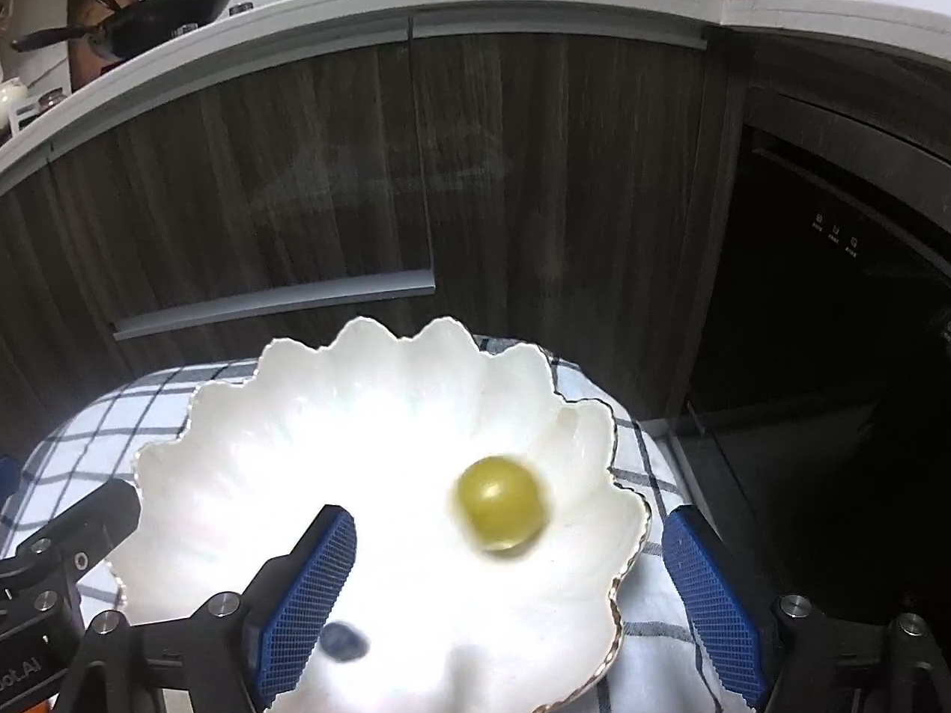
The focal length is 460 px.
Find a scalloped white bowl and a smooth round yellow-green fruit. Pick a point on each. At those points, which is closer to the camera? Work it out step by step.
Scalloped white bowl: at (372, 425), depth ≈ 30.4 cm
Smooth round yellow-green fruit: at (501, 502), depth ≈ 22.2 cm
Compare the depths: 22.2 < 30.4
Closer to the camera: smooth round yellow-green fruit
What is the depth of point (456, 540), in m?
0.249
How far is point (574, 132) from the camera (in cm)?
49.8
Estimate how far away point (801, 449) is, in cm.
45.9
